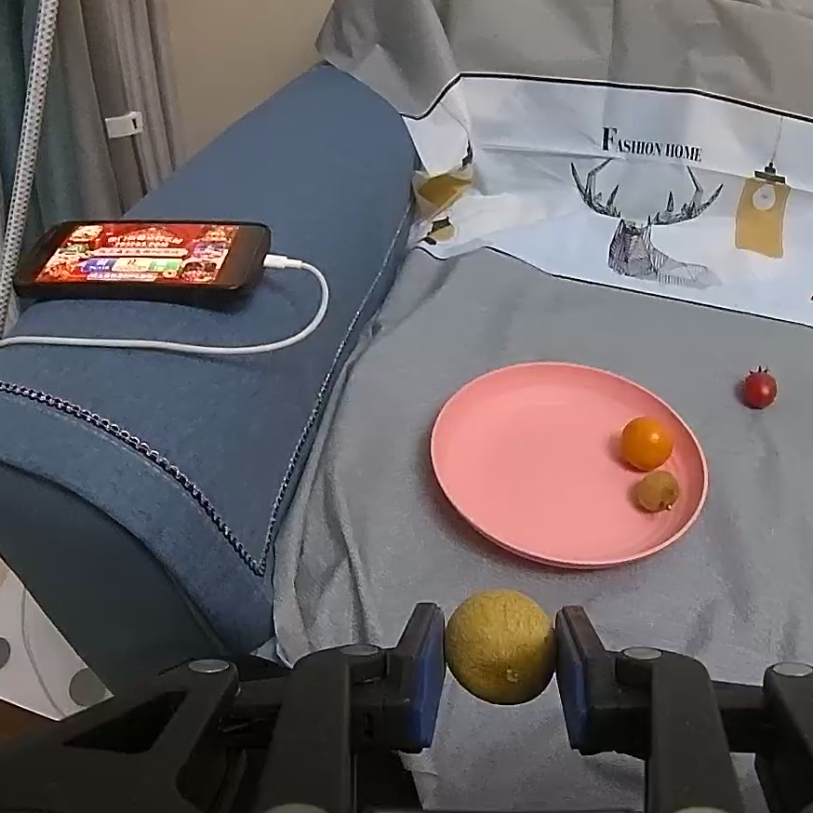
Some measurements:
**To drag a cursor across this photo from the small yellowish fruit @ (658, 490) to the yellow-green round fruit @ (501, 646), which way would you move the mouse, left or right?**
left

**Which side of the photo is the red cherry tomato @ (757, 388) not on, left or right?**
left

**Assuming they are the same real size, which would fill less of this camera's frame, the small yellowish fruit @ (658, 490) or the yellow-green round fruit @ (501, 646)?**
the small yellowish fruit

**Shifting my gaze from the phone @ (141, 267) to the red cherry tomato @ (757, 388) in this shot, do my eyes move left or right?**
right

**Would nudging the camera leftward bring the phone @ (141, 267) closer to the middle of the view?**
yes

**Putting the yellow-green round fruit @ (501, 646) and the blue armrest @ (169, 428) in a lunchbox without changing their sideways order in the image, on which side does the yellow-green round fruit @ (501, 646) end up: right or left?**
right

